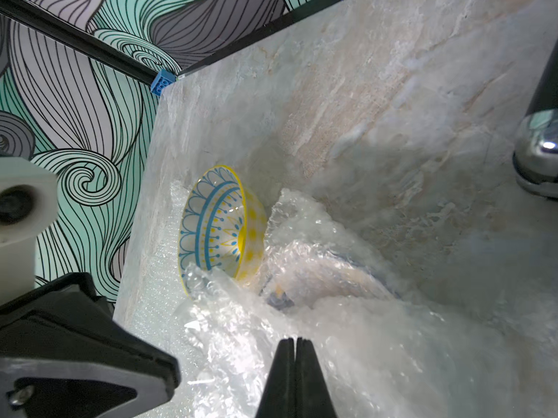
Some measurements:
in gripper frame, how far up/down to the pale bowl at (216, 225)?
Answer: down 2 inches
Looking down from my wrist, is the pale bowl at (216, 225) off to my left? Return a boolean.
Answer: true
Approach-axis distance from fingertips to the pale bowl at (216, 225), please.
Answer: roughly 7 inches
